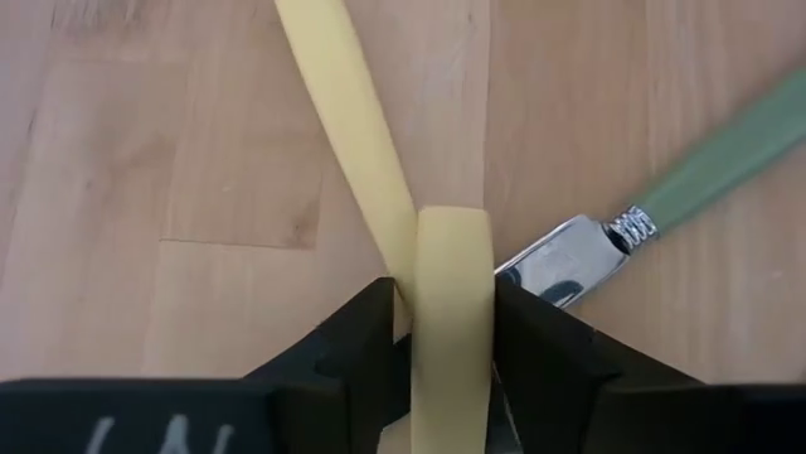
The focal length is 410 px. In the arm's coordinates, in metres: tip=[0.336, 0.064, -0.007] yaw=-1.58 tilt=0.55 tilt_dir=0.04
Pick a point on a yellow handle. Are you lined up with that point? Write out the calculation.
Yellow handle: at (450, 290)
Spot straight below the gripper: (444, 302)
Offset right in the image ≈ 0.000 m
Offset up in the image ≈ 0.002 m
Image right, in the arm's axes = (cos(yaw), sin(yaw)) = (cos(-1.58), sin(-1.58)) = (-0.009, -1.000)
Image up, in the arm's axes = (-sin(yaw), cos(yaw)) = (1.000, -0.009)
Move = offset right × image right + offset up × image up = 0.000 × (-0.009, -1.000) + 0.002 × (1.000, -0.009) = (0.002, 0.000) m
Goal = tip + move = (0.336, 0.064) + (0.002, 0.000) = (0.338, 0.064) m
Length of the move = √(0.002² + 0.000²) = 0.002 m
Lined up (within 0.02 m)? 0.002 < 0.02, so yes
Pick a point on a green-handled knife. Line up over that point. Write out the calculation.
Green-handled knife: at (718, 164)
Spot straight below the gripper: (444, 302)
Offset right in the image ≈ 0.071 m
Offset up in the image ≈ 0.035 m
Image right, in the arm's axes = (cos(yaw), sin(yaw)) = (cos(-1.58), sin(-1.58)) = (-0.009, -1.000)
Image up, in the arm's axes = (-sin(yaw), cos(yaw)) = (1.000, -0.009)
Move = offset right × image right + offset up × image up = 0.071 × (-0.009, -1.000) + 0.035 × (1.000, -0.009) = (0.034, -0.071) m
Goal = tip + move = (0.336, 0.064) + (0.034, -0.071) = (0.370, -0.007) m
Length of the move = √(0.034² + (-0.071)²) = 0.079 m
Already lined up (within 0.02 m)? 0.079 ≥ 0.02, so no
